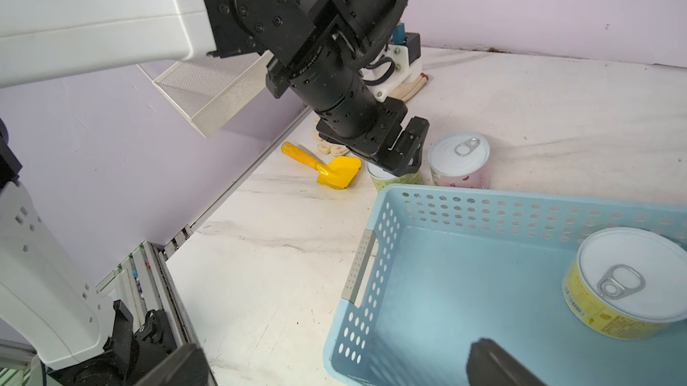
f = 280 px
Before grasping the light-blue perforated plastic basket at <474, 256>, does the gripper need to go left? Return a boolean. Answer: false
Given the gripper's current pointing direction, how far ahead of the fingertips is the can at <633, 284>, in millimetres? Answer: 114 mm
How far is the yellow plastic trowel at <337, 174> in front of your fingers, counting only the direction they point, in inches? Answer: 17 in
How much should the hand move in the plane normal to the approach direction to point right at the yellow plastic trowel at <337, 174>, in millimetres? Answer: right: 2 mm, down: 112 mm
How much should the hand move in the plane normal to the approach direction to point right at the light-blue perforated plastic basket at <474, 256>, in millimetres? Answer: right: 170 mm, down: 129 mm
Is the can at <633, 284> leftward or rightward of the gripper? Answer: right
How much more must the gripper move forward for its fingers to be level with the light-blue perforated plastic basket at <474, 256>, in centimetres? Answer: 22 cm
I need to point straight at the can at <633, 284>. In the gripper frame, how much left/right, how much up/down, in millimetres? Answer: right: 242 mm, down: 75 mm
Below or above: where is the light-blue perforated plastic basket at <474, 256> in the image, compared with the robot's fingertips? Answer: above
